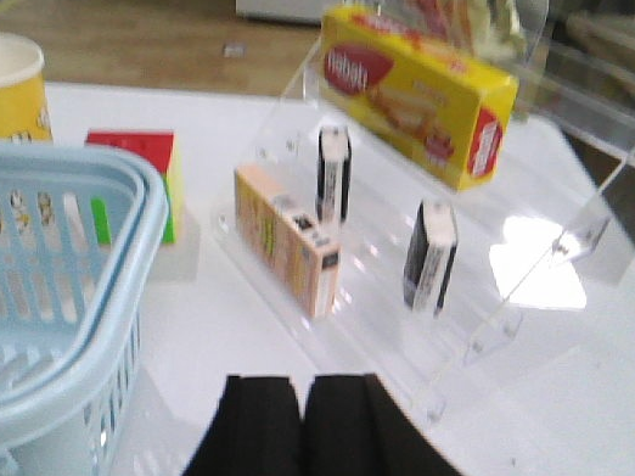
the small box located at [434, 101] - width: 9 cm
